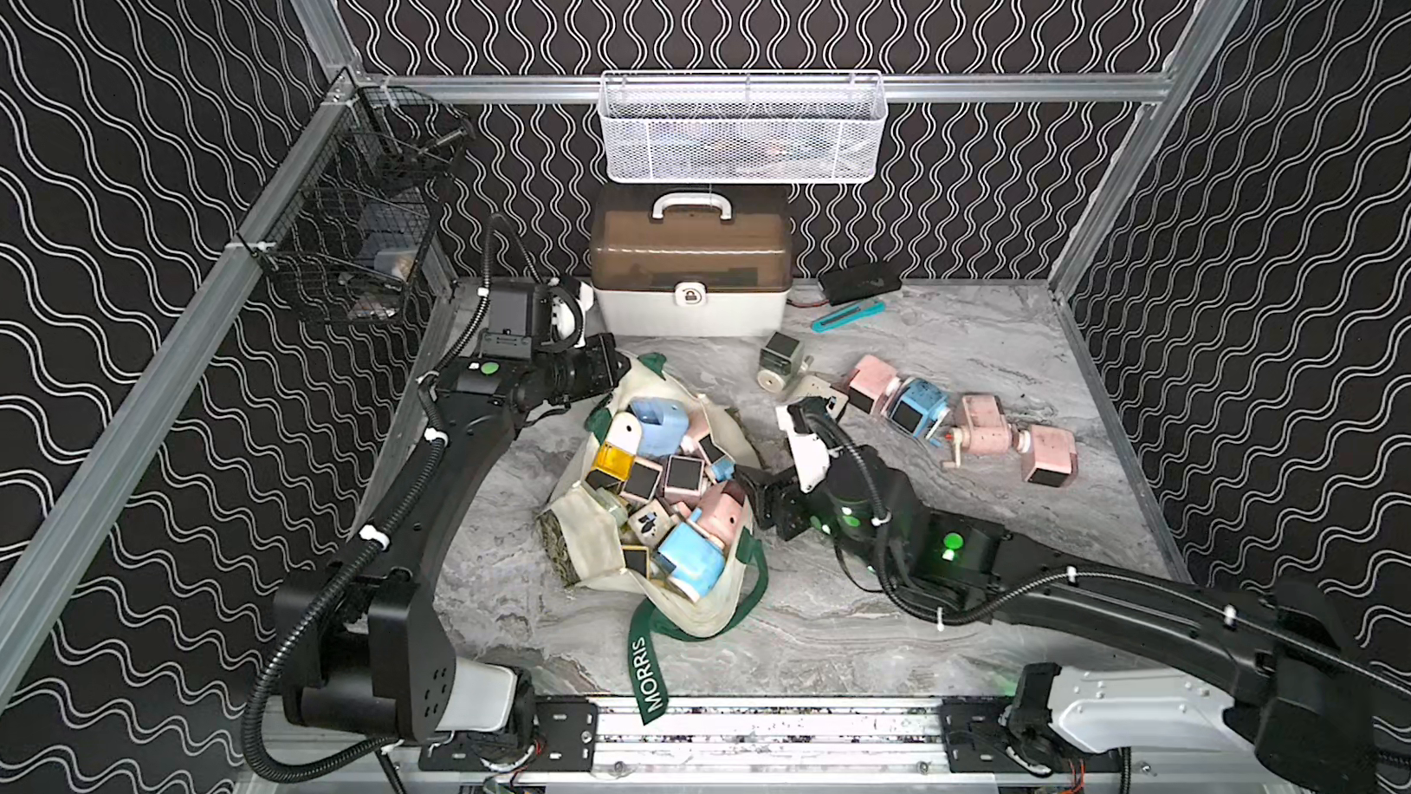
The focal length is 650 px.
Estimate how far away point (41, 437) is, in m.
0.515
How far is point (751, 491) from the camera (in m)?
0.666
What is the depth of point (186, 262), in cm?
66.2
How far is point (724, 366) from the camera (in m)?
1.102
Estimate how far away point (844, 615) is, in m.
0.853
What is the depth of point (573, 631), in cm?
84.3
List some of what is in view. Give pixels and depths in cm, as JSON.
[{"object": "black battery pack", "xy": [851, 284], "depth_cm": 120.1}, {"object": "black wire basket", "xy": [346, 236], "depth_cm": 95.3}, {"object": "brown lid white toolbox", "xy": [664, 262], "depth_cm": 109.4}, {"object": "teal utility knife", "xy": [840, 316], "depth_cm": 116.1}, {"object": "white wire mesh basket", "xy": [769, 123], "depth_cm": 61.2}]
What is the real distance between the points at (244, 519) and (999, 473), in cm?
99.7
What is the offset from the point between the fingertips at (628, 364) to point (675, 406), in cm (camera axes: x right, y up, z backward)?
5.5, -6.0, -7.4
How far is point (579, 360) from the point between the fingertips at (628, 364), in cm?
11.7
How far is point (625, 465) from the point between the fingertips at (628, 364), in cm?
12.9
